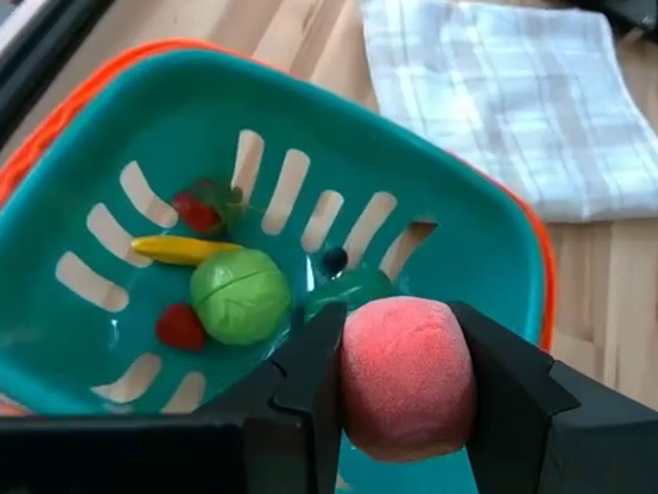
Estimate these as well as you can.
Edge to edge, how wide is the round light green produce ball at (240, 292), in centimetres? 4.5
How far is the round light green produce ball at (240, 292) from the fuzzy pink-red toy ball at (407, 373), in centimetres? 15.4
